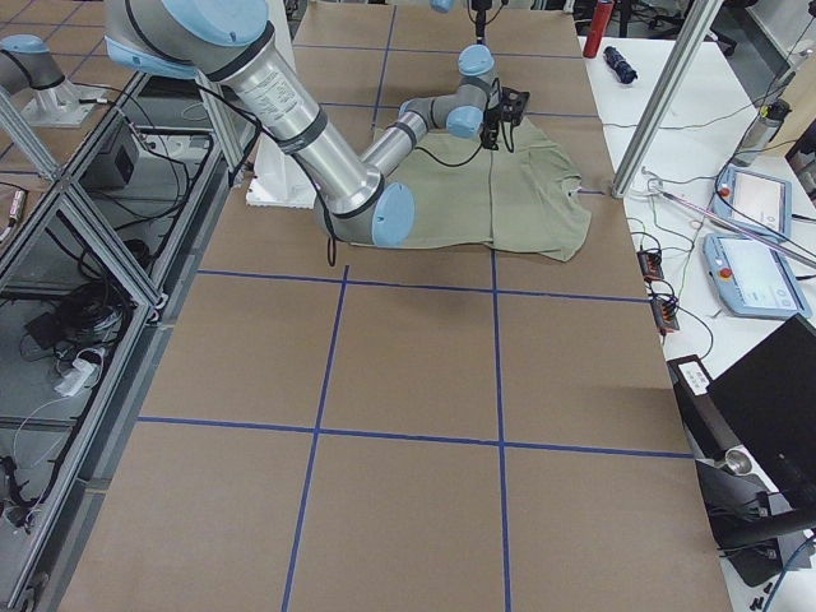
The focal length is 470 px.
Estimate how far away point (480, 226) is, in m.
1.366
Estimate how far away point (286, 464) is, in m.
0.981
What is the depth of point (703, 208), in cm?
154.9
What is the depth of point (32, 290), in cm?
210.2
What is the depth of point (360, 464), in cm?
97.9
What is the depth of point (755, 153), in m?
1.598
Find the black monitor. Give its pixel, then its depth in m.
(769, 399), 0.865 m
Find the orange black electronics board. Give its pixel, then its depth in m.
(650, 264), 1.374 m
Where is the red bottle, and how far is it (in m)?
(599, 21), 1.979 m
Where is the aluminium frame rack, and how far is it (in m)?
(94, 276), 2.097 m
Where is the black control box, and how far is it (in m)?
(114, 163), 2.389 m
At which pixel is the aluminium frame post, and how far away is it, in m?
(695, 28), 1.027 m
